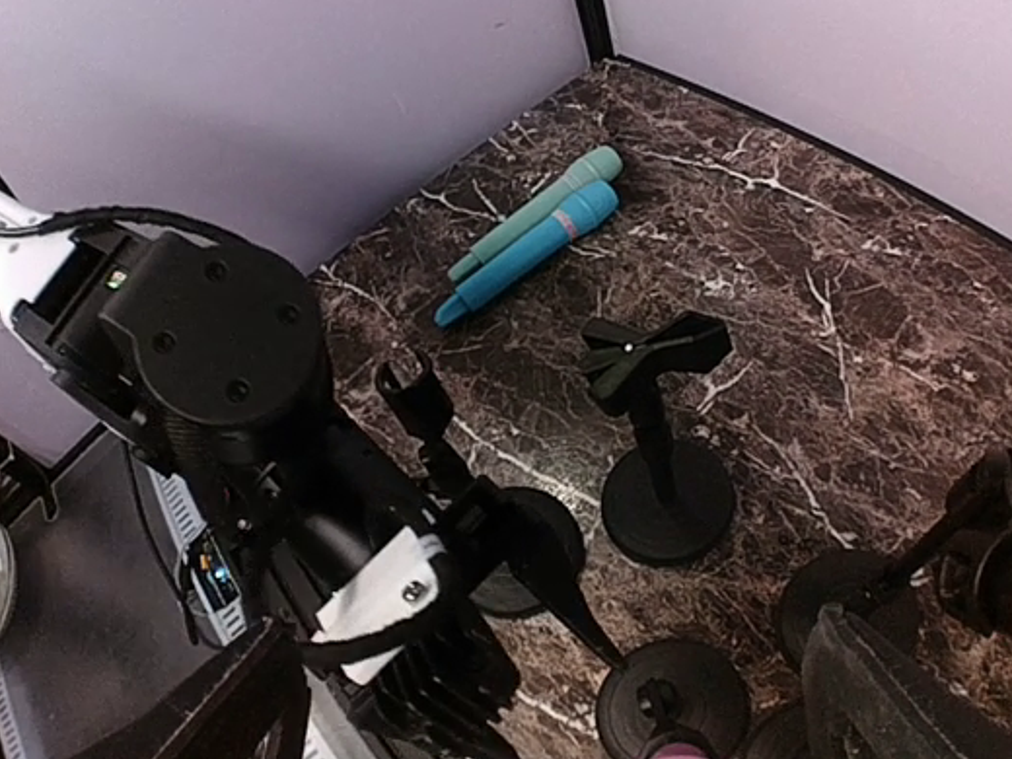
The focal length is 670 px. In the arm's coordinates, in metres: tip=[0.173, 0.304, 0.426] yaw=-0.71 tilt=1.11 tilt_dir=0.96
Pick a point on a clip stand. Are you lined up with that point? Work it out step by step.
Clip stand: pixel (670, 495)
Going straight down, the gripper lands at: (668, 735)
Gap right in the image: about 0.013 m
Gap up in the image: about 0.185 m
Image right, in the arm's axes = (cos(yaw), sin(yaw)) = (cos(-0.71), sin(-0.71)) = (0.758, -0.652)
Image up, in the arm's axes = (-sin(yaw), cos(yaw)) = (0.652, 0.758)
Move = gap right * image right + gap up * image up = 0.013 * (0.758, -0.652) + 0.185 * (0.652, 0.758) = (0.130, 0.132) m
New position = tip + move = (0.173, 0.304) + (0.130, 0.132) = (0.303, 0.436) m
Distance to move = sqrt(0.130^2 + 0.132^2) = 0.185 m
Lined up (within 0.02 m)? 0.185 >= 0.02, so no
